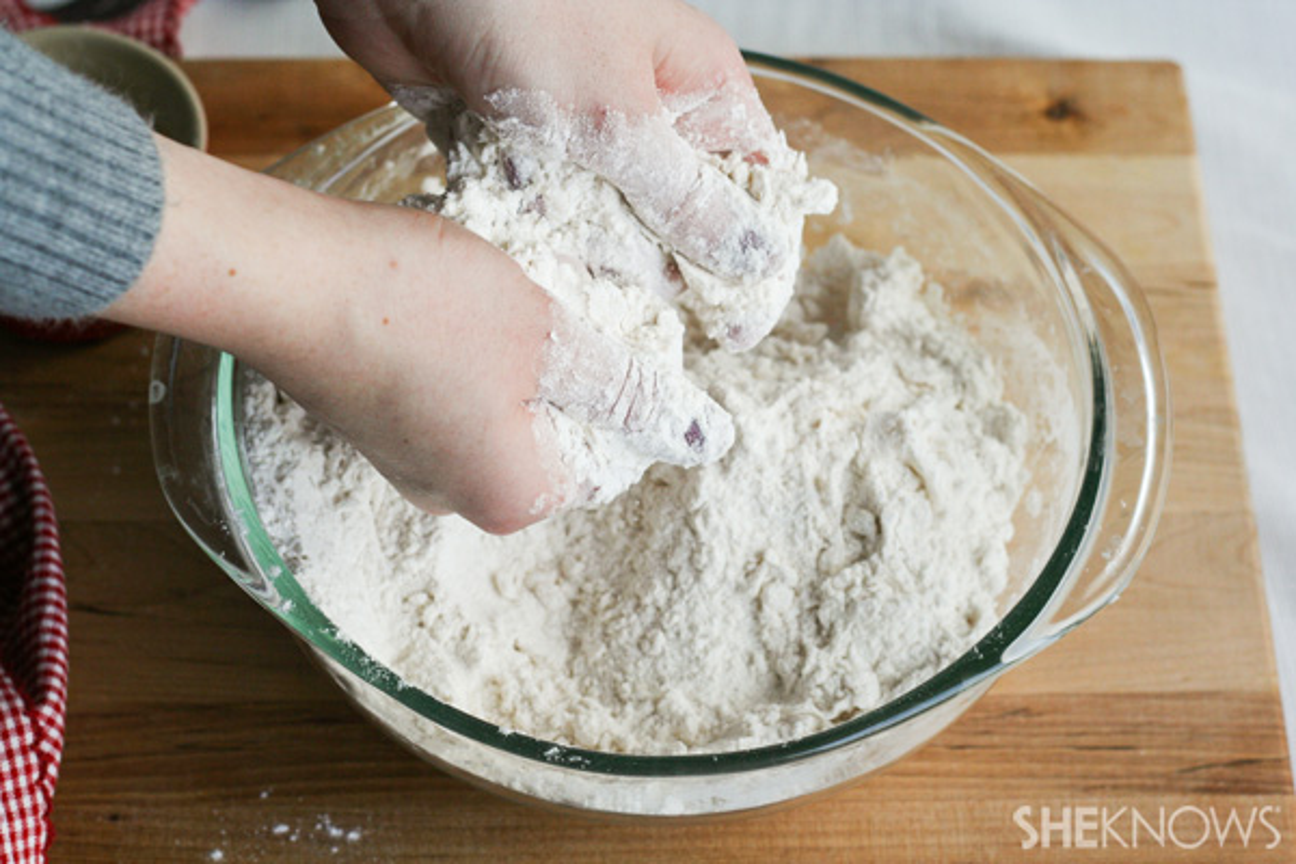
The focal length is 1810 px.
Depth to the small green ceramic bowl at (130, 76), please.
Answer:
Its depth is about 0.655 meters.
